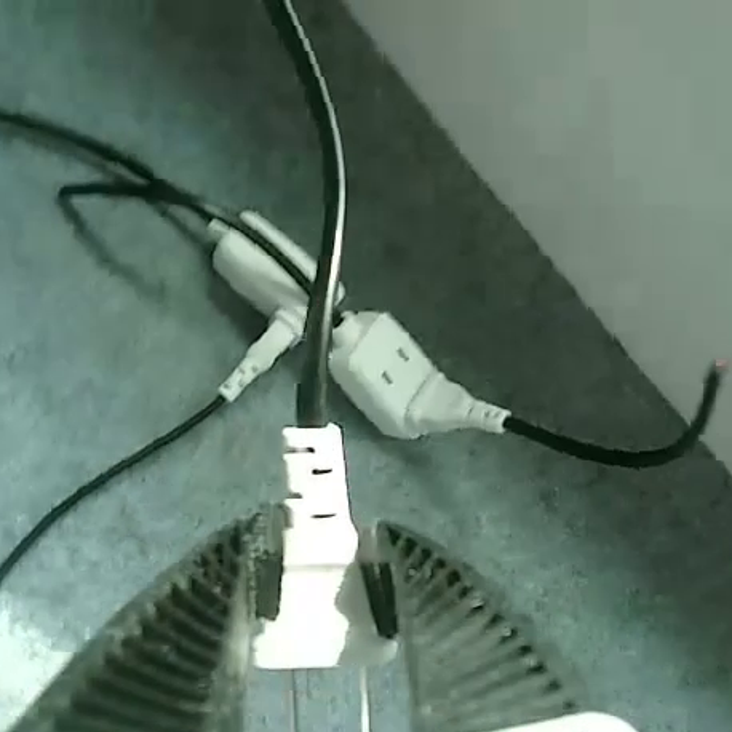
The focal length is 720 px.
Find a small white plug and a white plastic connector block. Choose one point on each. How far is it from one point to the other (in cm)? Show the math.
Small white plug: pixel (381, 368), depth ≈ 27.8 cm
White plastic connector block: pixel (256, 278), depth ≈ 27.0 cm
Gap in the image plane ≈ 5.8 cm
Depth gap = 27.8 - 27.0 = 0.8 cm
Total distance = √(gap in the image plane² + depth gap²) = √(5.8² + 0.8²) = 5.9 cm
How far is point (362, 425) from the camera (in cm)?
30.4
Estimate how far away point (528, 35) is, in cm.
29.4
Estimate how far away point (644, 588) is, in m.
0.347
